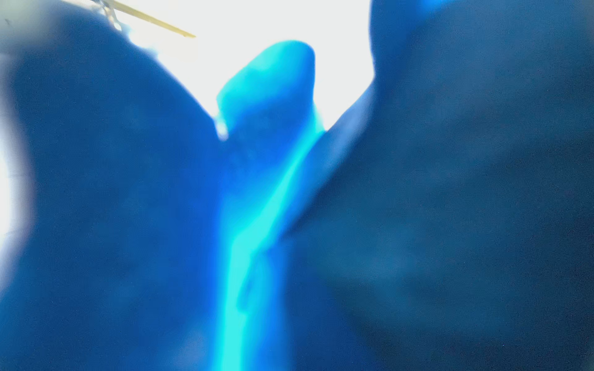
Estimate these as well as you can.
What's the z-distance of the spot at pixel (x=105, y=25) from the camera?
8.2 centimeters
